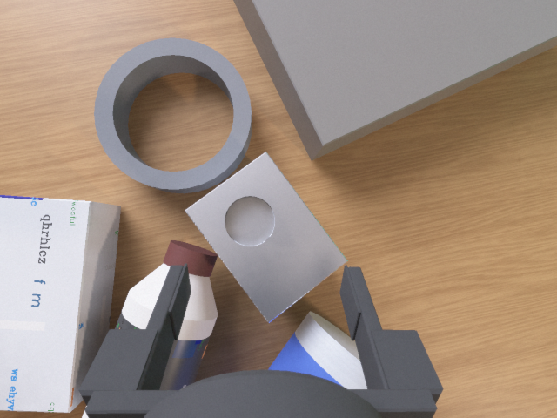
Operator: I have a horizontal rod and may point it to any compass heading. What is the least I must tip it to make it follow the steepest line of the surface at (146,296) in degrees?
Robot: approximately 43 deg
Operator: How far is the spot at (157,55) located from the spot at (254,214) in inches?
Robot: approximately 5.0 inches
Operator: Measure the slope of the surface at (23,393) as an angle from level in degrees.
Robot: approximately 0 deg
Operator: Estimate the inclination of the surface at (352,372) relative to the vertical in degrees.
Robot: approximately 76 deg
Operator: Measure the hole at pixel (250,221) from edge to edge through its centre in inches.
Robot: approximately 1.0 inches
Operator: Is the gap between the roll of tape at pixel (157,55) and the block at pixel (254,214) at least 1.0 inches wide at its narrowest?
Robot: no
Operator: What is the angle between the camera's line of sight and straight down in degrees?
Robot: approximately 5 deg
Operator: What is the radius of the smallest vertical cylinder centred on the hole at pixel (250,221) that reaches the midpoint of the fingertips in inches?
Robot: approximately 1.1 inches
